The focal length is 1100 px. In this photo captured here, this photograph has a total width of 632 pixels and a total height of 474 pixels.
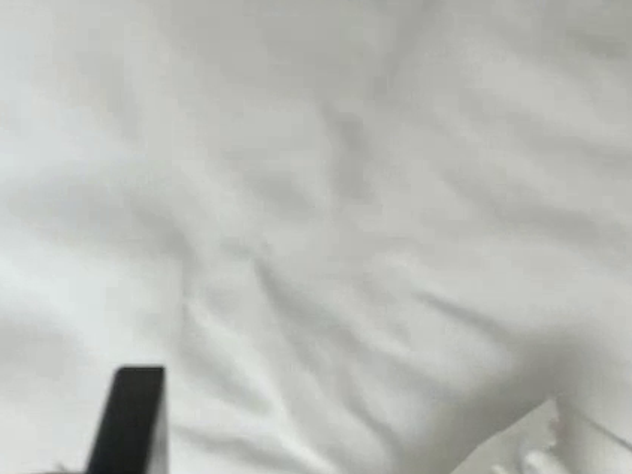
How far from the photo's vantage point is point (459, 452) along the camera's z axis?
23.2cm

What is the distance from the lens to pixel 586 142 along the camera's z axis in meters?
0.240

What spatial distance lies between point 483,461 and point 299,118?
3.18 inches

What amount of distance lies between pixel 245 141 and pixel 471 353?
0.066m

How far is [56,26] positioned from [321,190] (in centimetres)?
6.6

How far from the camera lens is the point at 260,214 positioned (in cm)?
23.5

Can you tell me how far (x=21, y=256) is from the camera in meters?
0.230

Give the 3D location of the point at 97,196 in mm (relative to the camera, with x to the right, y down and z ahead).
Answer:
(-47, -9, 231)

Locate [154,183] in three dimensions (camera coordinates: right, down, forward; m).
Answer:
(-0.035, -0.011, 0.233)

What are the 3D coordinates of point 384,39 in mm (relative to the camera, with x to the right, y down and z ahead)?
(14, -42, 236)

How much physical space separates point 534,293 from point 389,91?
0.053 meters

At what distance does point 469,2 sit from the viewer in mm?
238

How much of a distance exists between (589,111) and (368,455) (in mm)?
87

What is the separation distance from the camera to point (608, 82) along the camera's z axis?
0.790 feet

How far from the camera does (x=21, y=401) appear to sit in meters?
0.228

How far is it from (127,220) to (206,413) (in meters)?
0.045

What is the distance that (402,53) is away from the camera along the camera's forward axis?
0.237 meters

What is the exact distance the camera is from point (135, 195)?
232 mm
